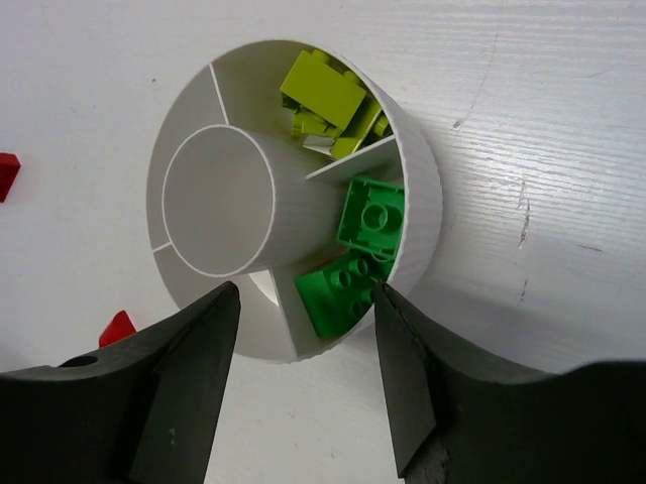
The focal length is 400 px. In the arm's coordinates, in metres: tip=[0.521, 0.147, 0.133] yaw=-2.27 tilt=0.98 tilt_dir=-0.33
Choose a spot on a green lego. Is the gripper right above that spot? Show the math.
Green lego: at (373, 211)
Going straight down, the gripper lands at: (350, 284)
Error right in the image ≈ 0.010 m
Error up in the image ≈ 0.033 m
Image right, in the arm's axes = (cos(yaw), sin(yaw)) = (cos(-2.27), sin(-2.27)) = (-0.644, -0.765)
Image up, in the arm's axes = (-sin(yaw), cos(yaw)) = (0.765, -0.644)
Move = error right * image right + error up * image up = 0.010 * (-0.644, -0.765) + 0.033 * (0.765, -0.644) = (0.019, -0.029) m
Target = tip + move = (0.521, 0.147) + (0.019, -0.029) = (0.540, 0.118) m
Length of the move = sqrt(0.019^2 + (-0.029)^2) = 0.035 m
Lined up (within 0.02 m)? 0.035 >= 0.02, so no
